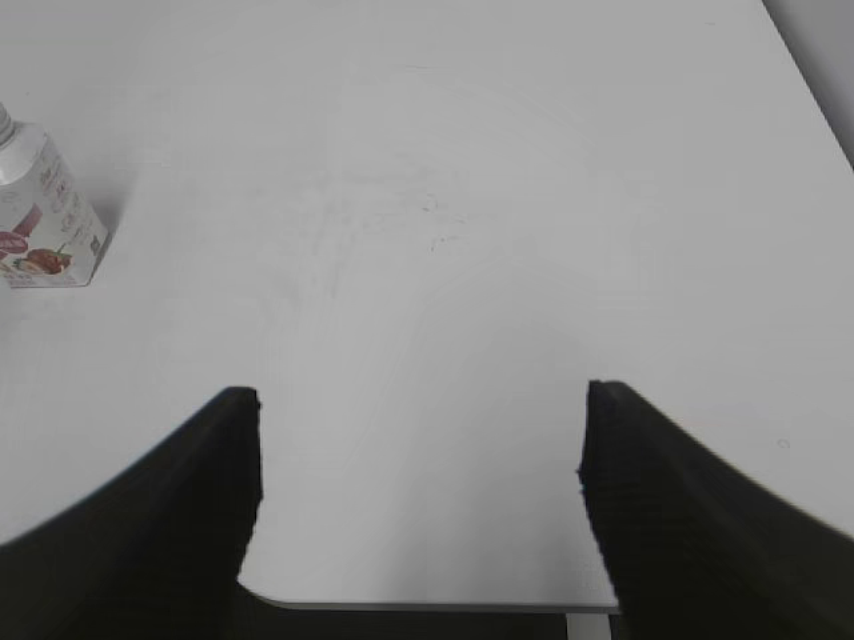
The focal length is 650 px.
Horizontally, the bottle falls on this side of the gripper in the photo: left
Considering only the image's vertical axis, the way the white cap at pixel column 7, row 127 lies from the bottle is up.
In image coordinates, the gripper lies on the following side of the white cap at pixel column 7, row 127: right.
